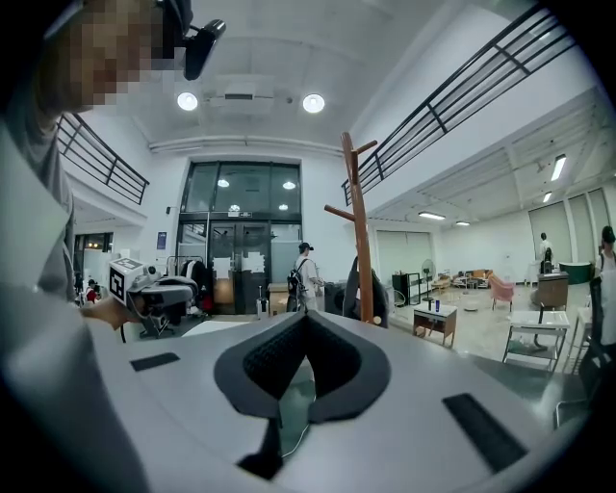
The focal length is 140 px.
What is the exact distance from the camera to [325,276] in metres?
3.59

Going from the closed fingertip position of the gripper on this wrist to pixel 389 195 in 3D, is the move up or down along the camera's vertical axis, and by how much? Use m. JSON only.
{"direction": "up", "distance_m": 0.911}

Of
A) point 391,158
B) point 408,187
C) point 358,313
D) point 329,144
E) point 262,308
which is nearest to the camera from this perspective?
point 358,313

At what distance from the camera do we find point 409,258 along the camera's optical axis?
14.508 ft

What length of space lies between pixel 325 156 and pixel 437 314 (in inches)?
183.88

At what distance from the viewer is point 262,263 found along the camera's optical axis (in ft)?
11.93

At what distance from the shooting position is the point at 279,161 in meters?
4.02

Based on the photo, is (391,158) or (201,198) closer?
(391,158)

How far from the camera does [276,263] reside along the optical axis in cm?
371.7

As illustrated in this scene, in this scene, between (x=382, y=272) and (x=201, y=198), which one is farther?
(x=382, y=272)

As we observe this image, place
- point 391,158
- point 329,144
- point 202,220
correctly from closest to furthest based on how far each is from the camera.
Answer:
point 391,158
point 202,220
point 329,144

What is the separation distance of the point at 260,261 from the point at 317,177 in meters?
2.79

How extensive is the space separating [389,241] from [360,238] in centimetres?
468.1

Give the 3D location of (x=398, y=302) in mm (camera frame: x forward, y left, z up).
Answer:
(3366, -2404, -1580)

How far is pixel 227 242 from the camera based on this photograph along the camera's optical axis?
3.50 metres

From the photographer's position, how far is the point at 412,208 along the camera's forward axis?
3105 mm

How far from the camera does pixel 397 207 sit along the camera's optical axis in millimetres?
3086

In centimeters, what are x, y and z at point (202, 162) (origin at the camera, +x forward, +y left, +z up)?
(347.7, 319.5, 245.3)

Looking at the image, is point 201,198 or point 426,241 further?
point 426,241

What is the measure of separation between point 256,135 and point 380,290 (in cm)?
469.3

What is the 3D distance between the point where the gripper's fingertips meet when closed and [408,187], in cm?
258.8

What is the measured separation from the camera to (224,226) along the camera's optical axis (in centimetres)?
352.6

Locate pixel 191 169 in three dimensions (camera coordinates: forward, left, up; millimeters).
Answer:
(3318, 3456, 2166)

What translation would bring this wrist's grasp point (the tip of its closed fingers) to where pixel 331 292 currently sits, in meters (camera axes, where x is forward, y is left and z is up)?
(2.972, -0.507, -1.013)

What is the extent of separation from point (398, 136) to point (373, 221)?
2481 mm

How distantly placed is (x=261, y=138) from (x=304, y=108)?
4.560 ft

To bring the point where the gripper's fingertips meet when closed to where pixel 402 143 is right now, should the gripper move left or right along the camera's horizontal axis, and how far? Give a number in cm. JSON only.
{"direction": "right", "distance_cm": 169.0}
